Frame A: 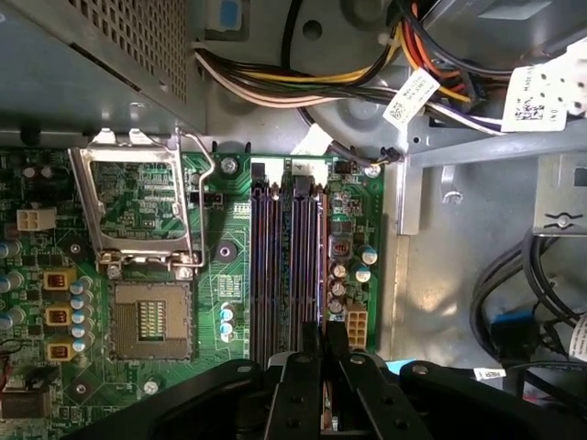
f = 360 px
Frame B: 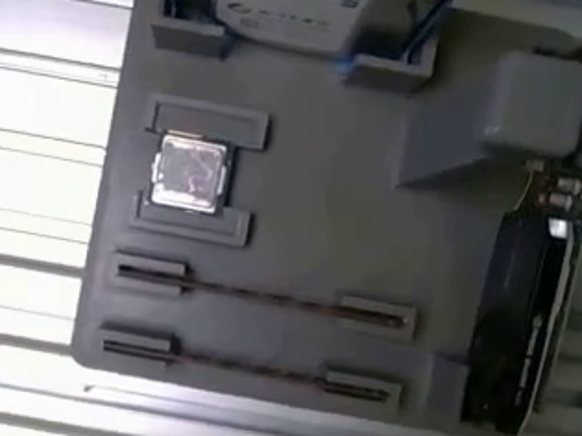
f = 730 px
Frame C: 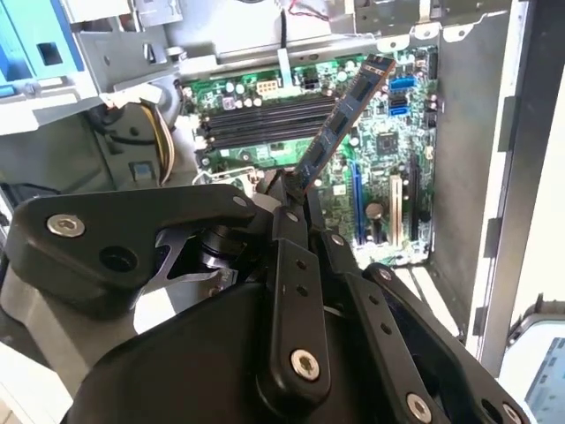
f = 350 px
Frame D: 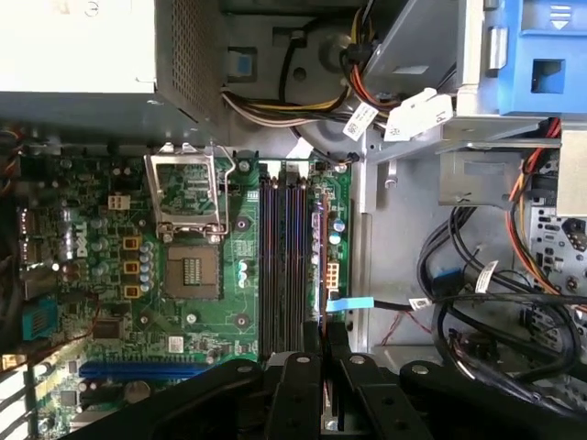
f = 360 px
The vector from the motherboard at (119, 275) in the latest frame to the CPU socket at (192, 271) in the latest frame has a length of 5.6 cm.
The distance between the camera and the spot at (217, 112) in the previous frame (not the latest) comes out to 34.7 cm.
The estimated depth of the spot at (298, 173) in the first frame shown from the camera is 18.0 cm.
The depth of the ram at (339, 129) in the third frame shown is 15.3 cm.
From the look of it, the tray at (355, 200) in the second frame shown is 36.5 cm from the camera.
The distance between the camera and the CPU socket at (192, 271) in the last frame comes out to 27.5 cm.
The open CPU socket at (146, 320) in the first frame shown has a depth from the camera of 18.6 cm.
